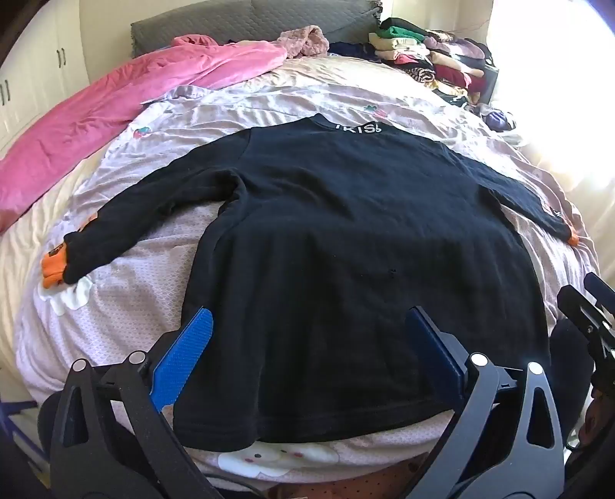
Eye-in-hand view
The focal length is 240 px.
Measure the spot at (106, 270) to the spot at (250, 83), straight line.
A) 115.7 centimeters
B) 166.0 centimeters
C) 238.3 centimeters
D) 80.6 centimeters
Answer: D
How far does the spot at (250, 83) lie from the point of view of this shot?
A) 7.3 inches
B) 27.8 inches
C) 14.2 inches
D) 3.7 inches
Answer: B
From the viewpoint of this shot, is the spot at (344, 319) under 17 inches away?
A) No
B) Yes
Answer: B
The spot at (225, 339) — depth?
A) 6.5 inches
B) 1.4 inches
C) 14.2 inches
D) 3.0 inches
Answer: A
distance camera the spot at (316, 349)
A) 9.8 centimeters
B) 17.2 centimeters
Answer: B
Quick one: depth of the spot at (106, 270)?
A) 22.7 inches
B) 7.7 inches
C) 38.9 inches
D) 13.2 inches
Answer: B
